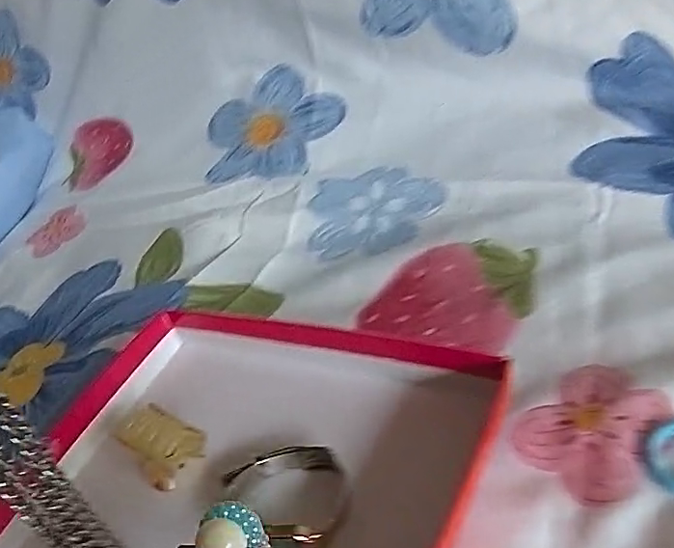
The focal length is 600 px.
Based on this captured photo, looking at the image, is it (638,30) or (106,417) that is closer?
(106,417)

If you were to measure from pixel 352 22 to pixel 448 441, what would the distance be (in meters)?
0.382

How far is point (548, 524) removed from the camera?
0.217m

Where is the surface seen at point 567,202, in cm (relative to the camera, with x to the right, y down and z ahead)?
(16.0, -5.5, 39.1)

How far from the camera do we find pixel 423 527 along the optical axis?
22.4 centimetres

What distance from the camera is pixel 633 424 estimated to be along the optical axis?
0.788 feet

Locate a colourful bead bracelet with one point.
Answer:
(230, 534)

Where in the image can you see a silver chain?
[56,510]

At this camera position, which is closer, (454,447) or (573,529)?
(573,529)

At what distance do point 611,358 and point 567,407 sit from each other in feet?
0.126

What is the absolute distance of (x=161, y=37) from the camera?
56.1 cm

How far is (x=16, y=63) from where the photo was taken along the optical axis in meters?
0.646

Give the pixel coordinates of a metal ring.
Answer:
(296, 481)

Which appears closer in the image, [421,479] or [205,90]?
[421,479]

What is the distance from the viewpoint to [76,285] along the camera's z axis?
19.66 inches

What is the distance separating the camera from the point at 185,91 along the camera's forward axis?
58.0 centimetres

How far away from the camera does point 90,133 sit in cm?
65.3

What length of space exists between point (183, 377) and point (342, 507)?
141 millimetres

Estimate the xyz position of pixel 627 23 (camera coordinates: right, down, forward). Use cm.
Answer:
(24.5, -21.7, 42.1)

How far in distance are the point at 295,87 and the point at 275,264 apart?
196 millimetres
